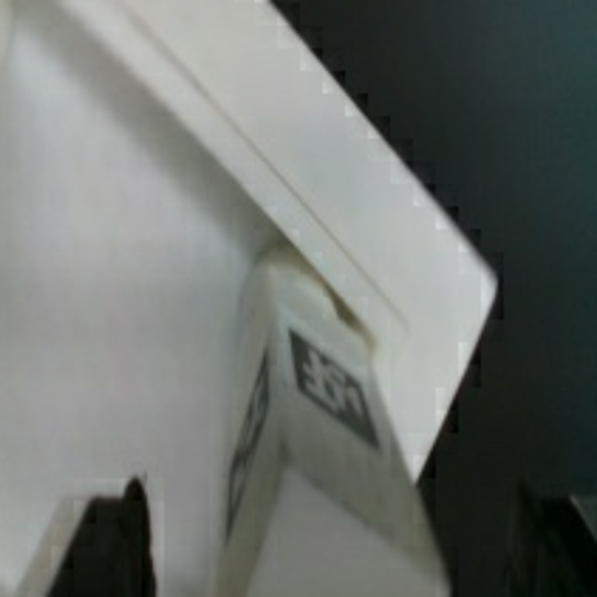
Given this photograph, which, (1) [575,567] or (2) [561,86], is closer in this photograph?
(1) [575,567]

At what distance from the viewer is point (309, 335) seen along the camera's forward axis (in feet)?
0.361

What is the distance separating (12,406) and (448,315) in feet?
0.484

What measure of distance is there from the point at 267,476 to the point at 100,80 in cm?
10.7

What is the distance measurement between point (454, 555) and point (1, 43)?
0.193 meters

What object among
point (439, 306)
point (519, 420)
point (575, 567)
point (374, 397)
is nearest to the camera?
point (575, 567)

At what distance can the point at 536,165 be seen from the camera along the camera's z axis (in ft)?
0.532

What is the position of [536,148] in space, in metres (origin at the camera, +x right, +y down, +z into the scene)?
(0.086, -0.031, 0.161)

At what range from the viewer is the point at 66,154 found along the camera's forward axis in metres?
0.144

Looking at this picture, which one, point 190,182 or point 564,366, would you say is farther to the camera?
point 564,366

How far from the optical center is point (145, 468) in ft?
0.542

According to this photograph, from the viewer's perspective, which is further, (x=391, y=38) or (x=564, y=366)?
(x=564, y=366)

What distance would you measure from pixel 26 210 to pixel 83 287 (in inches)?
0.85

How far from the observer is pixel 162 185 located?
0.149 meters

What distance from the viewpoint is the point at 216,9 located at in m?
0.117

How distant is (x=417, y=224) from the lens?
133 millimetres

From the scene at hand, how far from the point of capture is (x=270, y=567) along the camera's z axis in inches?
2.80

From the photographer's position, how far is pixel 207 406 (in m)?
0.164

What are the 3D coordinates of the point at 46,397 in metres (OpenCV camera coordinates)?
(-0.087, 0.019, 0.157)

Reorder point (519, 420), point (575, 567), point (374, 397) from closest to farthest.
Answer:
1. point (575, 567)
2. point (374, 397)
3. point (519, 420)

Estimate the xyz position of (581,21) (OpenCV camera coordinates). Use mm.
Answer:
(99, -55, 155)
